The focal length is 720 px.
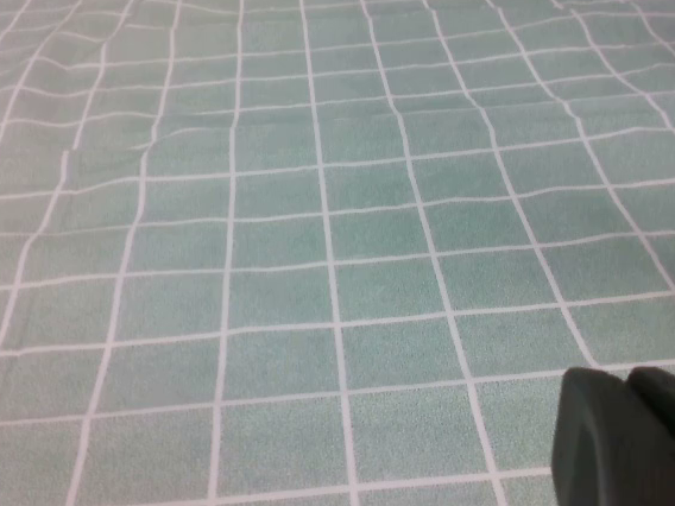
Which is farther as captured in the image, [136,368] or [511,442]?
[136,368]

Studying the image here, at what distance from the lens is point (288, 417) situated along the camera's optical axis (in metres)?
0.27

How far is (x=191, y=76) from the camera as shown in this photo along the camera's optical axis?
0.49 metres

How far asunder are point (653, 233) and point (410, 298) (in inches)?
4.71

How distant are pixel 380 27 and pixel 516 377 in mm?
335

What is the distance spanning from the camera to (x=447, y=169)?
0.38m

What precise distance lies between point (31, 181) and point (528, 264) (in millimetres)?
269

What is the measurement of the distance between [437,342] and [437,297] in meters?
0.03

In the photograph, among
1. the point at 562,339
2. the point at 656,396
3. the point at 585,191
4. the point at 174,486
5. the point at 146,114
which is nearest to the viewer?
the point at 656,396

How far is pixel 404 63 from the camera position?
0.48 metres

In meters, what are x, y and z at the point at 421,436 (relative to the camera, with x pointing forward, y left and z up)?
(0.256, -0.030, -0.066)

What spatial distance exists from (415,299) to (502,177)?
102 mm

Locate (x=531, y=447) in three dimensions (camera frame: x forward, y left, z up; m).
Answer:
(0.250, -0.068, -0.068)

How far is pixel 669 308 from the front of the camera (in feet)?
0.97

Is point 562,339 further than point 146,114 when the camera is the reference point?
No

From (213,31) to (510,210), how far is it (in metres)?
0.30

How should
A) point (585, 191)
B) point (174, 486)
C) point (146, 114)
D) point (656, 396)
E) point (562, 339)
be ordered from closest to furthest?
1. point (656, 396)
2. point (174, 486)
3. point (562, 339)
4. point (585, 191)
5. point (146, 114)

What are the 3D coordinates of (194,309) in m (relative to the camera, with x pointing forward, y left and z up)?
(0.313, 0.063, -0.025)

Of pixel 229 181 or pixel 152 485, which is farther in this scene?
pixel 229 181

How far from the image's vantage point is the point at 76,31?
0.56m

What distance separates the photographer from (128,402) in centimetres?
27.6

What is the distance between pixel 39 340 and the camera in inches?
12.00

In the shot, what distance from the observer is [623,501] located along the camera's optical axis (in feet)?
0.23
